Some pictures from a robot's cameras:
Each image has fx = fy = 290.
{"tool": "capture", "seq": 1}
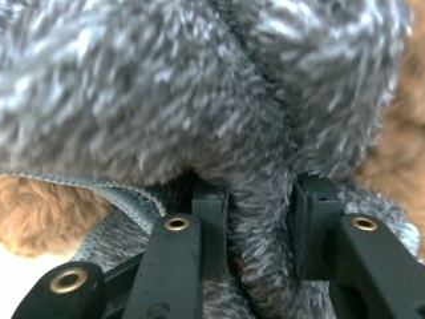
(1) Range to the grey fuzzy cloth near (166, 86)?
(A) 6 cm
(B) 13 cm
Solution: A
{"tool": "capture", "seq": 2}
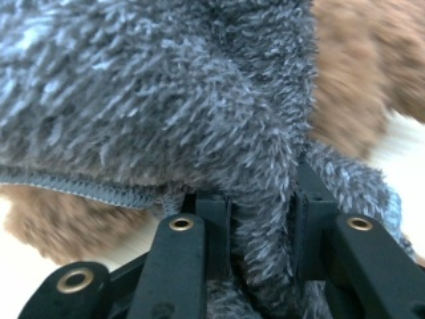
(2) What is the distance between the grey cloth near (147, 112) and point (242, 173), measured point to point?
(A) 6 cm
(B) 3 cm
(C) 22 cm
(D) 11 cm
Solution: B
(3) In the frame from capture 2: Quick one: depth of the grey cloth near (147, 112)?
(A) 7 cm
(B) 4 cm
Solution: A
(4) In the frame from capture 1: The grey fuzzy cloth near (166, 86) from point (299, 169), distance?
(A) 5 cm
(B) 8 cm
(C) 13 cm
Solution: A
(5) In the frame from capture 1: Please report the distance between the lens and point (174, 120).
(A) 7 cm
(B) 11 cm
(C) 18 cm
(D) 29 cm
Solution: A
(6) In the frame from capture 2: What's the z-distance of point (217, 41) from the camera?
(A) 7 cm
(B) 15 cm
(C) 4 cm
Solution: A
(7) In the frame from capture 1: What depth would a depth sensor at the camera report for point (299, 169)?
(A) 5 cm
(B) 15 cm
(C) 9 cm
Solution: C
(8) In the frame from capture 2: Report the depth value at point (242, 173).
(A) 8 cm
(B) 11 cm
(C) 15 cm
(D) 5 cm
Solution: A
